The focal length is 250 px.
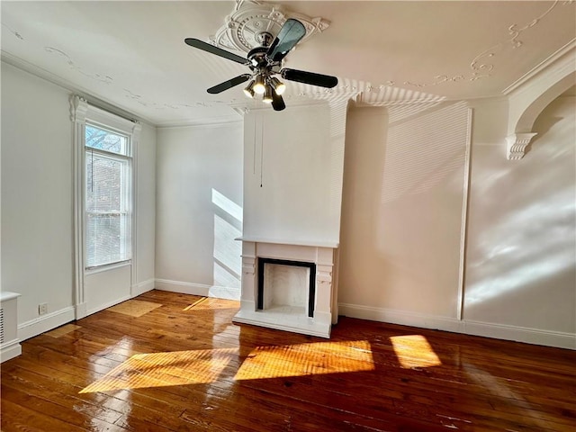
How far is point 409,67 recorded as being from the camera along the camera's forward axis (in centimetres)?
229

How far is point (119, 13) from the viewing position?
173 cm

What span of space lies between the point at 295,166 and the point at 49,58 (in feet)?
8.46

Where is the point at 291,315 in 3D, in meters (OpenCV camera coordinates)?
(0.04, 1.25, 3.20)

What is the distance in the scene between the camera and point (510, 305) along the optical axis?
2887 millimetres

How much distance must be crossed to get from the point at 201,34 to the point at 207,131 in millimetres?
2089

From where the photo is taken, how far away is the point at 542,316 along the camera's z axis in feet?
9.20

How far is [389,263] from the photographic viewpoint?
323 centimetres

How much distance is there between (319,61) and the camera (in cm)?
222

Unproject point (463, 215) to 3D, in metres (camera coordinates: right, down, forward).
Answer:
(2.06, -0.01, 2.99)

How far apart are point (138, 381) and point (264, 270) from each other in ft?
5.51

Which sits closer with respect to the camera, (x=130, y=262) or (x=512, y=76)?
(x=512, y=76)

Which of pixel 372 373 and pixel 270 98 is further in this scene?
pixel 372 373

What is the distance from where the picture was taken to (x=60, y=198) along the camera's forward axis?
2.84m

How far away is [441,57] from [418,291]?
2509 millimetres

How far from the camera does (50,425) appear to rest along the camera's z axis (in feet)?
5.35

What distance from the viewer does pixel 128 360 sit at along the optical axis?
2316 millimetres

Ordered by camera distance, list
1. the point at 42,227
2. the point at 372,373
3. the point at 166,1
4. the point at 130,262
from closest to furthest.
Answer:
the point at 166,1
the point at 372,373
the point at 42,227
the point at 130,262

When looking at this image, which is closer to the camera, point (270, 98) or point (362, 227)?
point (270, 98)

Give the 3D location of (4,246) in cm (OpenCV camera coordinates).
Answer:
(-268, 28, 239)

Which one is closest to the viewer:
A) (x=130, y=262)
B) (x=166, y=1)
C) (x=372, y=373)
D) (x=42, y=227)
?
(x=166, y=1)

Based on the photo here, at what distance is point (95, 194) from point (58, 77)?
1.34 metres

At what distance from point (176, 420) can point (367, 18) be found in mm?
2980
